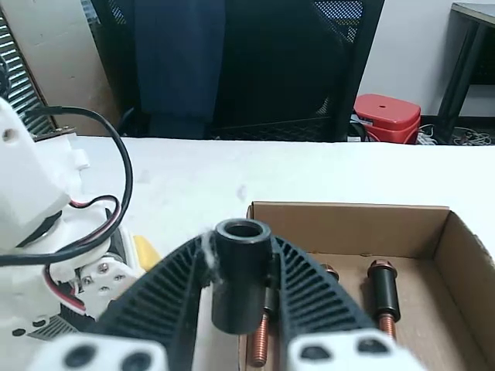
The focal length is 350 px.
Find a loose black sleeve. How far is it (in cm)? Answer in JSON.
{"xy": [240, 288], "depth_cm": 11.7}
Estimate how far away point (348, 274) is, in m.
0.256
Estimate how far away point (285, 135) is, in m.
0.644
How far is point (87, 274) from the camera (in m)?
0.166
